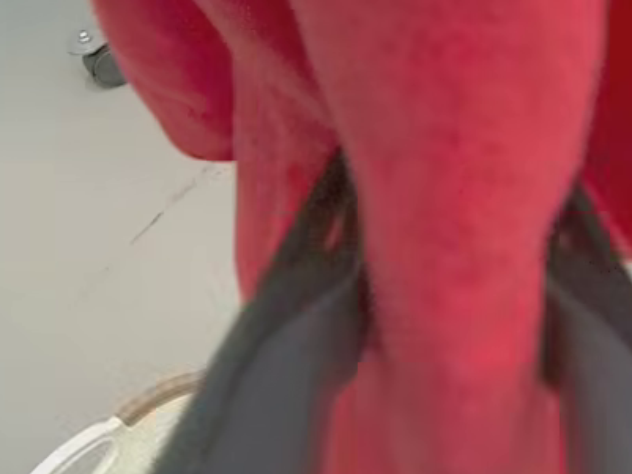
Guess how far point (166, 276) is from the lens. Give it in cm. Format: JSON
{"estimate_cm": 75}

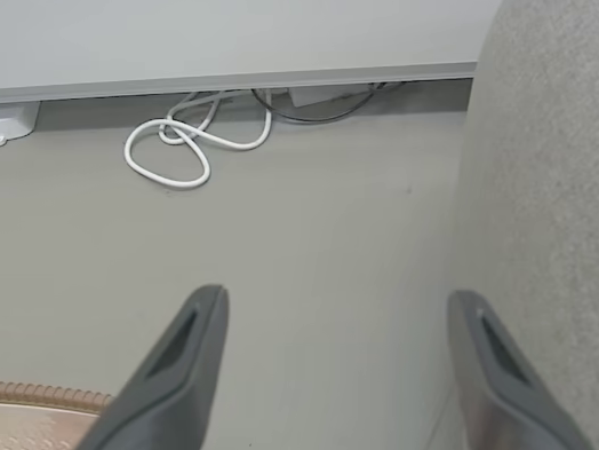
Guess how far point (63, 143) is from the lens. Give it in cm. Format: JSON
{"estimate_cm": 79}

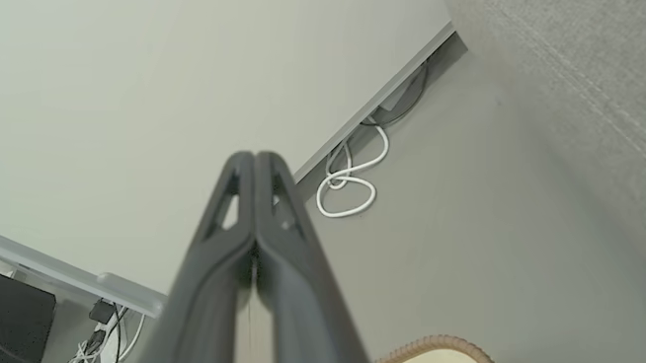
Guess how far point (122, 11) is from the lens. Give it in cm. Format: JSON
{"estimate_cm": 67}

